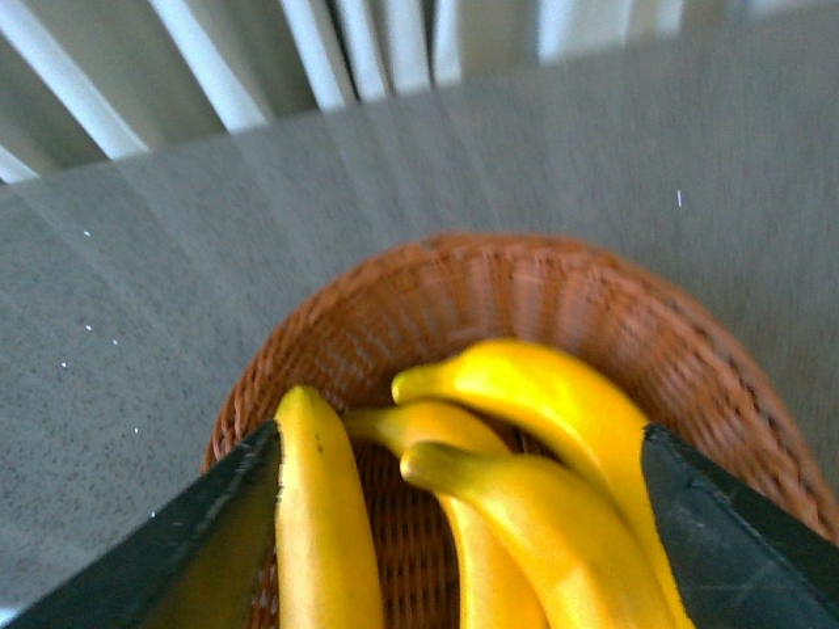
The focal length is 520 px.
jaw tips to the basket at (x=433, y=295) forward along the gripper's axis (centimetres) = 17.8
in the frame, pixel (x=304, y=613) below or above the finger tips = below
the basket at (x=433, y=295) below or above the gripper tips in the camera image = above
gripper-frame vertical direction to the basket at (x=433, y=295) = down
